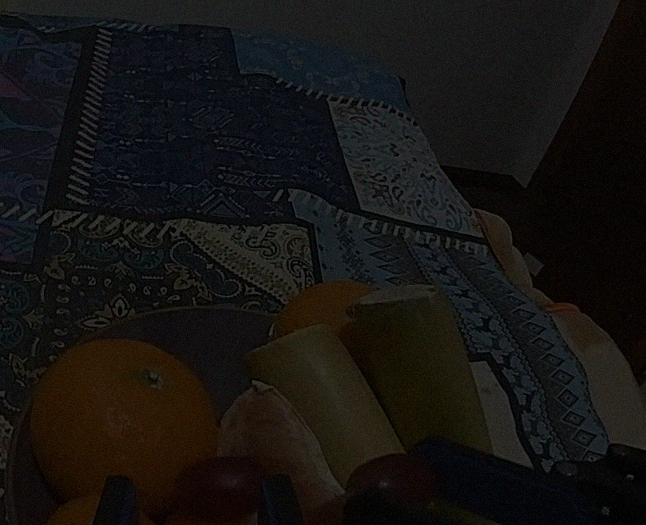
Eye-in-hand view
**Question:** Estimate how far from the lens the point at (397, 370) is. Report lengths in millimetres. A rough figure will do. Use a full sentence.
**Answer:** The point at (397, 370) sits 185 mm from the camera.

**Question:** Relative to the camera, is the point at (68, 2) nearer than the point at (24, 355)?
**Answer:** No

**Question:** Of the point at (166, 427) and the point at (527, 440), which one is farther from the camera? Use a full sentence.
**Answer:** Seen from the camera, of the point at (527, 440) and the point at (166, 427) the further one is the point at (527, 440).

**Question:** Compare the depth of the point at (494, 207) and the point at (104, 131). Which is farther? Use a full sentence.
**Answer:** For the point at (494, 207) versus the point at (104, 131), the deeper object is the point at (494, 207).

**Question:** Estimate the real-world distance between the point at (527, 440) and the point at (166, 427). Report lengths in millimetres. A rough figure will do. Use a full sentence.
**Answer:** The estimated distance from the point at (166, 427) to the point at (527, 440) is 213 mm.

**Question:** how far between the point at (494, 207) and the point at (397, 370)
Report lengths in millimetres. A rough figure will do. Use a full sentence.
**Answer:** The Euclidean distance from the point at (494, 207) to the point at (397, 370) measures 2057 mm.

